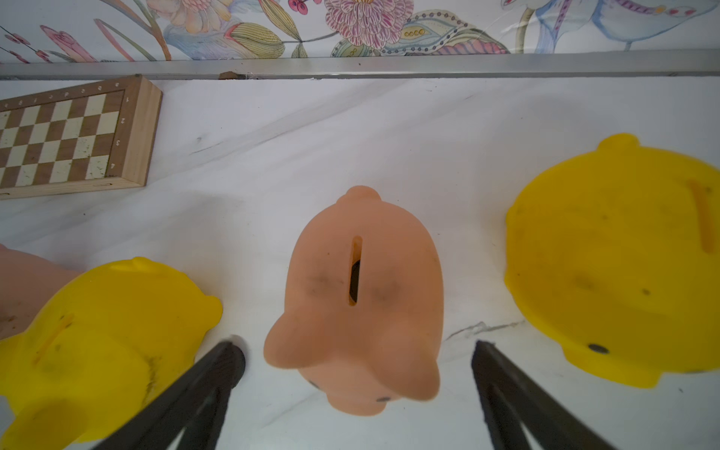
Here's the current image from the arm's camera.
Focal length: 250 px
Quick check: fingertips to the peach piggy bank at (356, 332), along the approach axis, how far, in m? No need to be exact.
Approx. 0.02 m

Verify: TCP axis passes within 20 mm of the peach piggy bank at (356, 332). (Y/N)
Y

